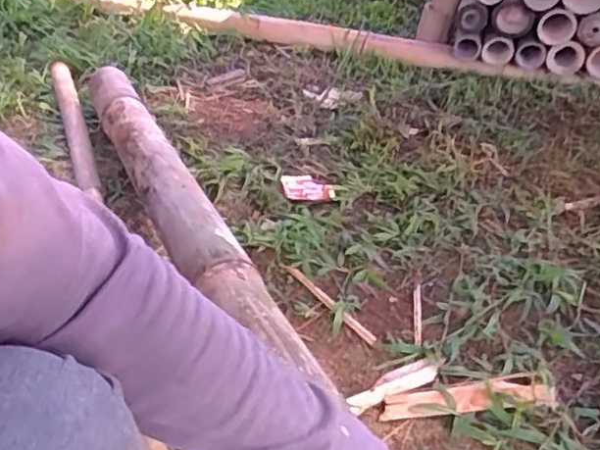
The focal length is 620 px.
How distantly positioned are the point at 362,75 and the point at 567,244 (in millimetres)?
636

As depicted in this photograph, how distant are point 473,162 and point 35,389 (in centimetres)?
103.8

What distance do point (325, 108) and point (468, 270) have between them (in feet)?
1.713

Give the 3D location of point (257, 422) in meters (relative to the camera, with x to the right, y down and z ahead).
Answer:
(-0.026, 0.120, 0.380)

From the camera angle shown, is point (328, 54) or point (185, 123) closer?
point (185, 123)

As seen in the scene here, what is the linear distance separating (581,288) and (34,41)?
1.326 meters

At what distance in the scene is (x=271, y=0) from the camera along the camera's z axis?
1842 mm

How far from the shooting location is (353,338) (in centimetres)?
85.8

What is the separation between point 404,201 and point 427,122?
298mm

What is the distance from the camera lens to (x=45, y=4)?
1594 mm

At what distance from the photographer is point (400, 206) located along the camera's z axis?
3.474 ft

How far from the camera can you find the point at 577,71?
1457 mm

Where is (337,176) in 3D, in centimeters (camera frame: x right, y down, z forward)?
(6.6, -8.6, 112.2)

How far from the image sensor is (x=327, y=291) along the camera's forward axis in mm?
904

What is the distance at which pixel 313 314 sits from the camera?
2.876ft

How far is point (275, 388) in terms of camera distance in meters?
0.395

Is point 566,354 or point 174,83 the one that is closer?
point 566,354

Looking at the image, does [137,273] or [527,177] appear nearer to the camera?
[137,273]

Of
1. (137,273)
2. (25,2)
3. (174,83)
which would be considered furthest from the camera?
(25,2)

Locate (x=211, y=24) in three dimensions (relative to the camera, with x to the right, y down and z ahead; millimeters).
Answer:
(-221, -501, 1534)

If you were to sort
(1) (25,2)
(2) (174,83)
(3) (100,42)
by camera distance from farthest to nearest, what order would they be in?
(1) (25,2)
(3) (100,42)
(2) (174,83)

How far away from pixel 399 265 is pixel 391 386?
0.701 feet

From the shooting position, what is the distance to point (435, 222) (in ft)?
3.397
